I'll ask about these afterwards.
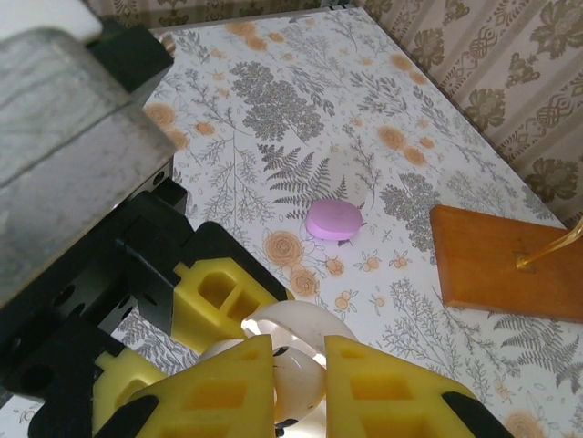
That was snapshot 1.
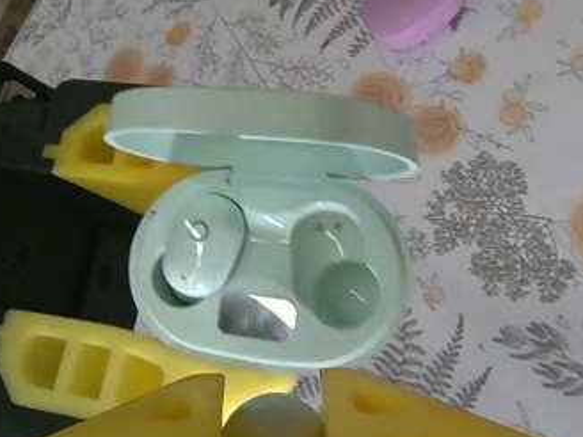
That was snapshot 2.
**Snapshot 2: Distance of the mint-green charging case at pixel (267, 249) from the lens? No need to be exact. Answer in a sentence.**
Along the camera's viewing axis, the mint-green charging case at pixel (267, 249) is 144 millimeters out.

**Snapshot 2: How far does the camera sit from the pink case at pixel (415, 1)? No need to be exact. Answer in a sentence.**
The range from the camera to the pink case at pixel (415, 1) is 380 millimeters.

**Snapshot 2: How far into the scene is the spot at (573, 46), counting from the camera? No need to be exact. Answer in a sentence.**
From the lens, the spot at (573, 46) is about 359 millimeters away.

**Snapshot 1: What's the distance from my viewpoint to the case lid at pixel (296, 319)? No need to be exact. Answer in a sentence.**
Relative to the camera, the case lid at pixel (296, 319) sits at a depth of 99 millimeters.

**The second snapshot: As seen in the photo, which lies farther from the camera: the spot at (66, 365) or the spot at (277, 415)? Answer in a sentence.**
Checking the spot at (66, 365) against the spot at (277, 415), the farther from the camera turns out to be the spot at (66, 365).

